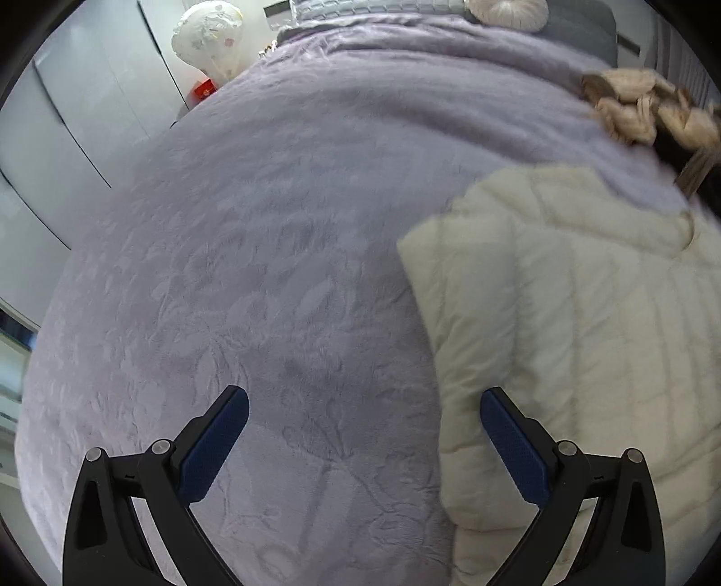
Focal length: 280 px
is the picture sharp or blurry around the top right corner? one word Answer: Blurry
The lilac bedspread located at x=270, y=252 closer than 500 mm to the lens? Answer: yes
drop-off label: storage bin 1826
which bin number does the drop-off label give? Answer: The label gives bin 1826.
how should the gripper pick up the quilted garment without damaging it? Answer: Pinch a loose fold of the fabric gently and lift slowly so it doesn't snag or tear.
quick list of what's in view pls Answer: A purple-grey bed cover, a cream quilted garment, a round cushion, a pale balloon-shaped object, white panels on the left and the two gripper fingers.
